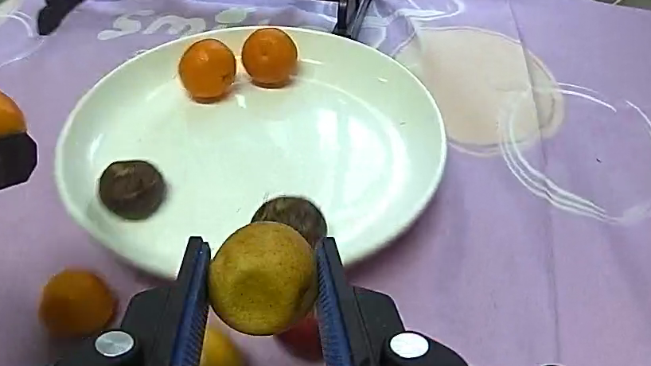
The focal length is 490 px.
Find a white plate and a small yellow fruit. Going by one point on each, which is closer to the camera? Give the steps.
White plate: pixel (350, 137), depth ≈ 34.0 cm
Small yellow fruit: pixel (262, 277), depth ≈ 10.4 cm
Compare the depths: 10.4 < 34.0
Closer to the camera: small yellow fruit
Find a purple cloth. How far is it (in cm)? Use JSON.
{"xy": [616, 227], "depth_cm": 25.1}
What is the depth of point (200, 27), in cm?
47.9
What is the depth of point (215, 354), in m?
0.196
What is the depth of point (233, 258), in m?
0.107
